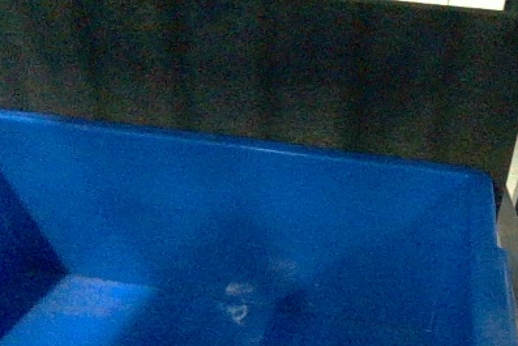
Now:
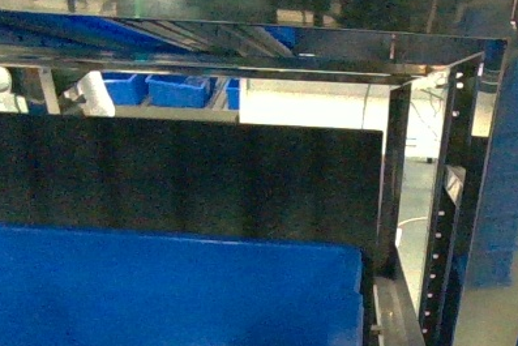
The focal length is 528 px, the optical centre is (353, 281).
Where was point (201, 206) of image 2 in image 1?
[293, 108]
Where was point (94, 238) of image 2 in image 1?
[163, 141]
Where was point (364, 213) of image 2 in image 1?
[502, 129]
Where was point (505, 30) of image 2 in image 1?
out of view
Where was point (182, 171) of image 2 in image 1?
[270, 60]
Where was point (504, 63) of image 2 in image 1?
out of view
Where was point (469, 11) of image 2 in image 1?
out of view
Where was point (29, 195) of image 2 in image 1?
[85, 81]
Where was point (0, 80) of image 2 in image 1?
out of view
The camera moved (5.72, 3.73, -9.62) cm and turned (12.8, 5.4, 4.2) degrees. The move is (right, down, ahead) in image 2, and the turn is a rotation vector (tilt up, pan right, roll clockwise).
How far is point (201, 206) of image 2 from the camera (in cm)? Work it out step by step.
Match in image 1: (293, 108)
Lens distortion: small
Without the rotation = (293, 108) rotated by (-12.8, -5.4, -4.2) degrees = (238, 236)
Parallax in x = 238 − 201 = 37 px
Pixels from centre = 238 − 353 = -115 px
Depth = (focal length × move right − pixels from centre × move ahead) ÷ parallax = (528 × 5.72 − (-115) × (-9.62)) ÷ 37 = (3020.16 − 1106.3) ÷ 37 = 1913.86 ÷ 37 = 51.7 cm
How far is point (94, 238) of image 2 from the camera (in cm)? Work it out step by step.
Match in image 1: (163, 141)
Lens distortion: small
Without the rotation = (163, 141) rotated by (-12.8, -5.4, -4.2) degrees = (106, 275)
Parallax in y = 275 − 238 = 37 px
Pixels from centre = 275 − 281 = -6 px
Depth = (focal length × move down − pixels from centre × move ahead) ÷ parallax = (528 × 3.73 − (-6) × (-9.62)) ÷ 37 = (1969.44 − 57.72) ÷ 37 = 1911.72 ÷ 37 = 51.7 cm
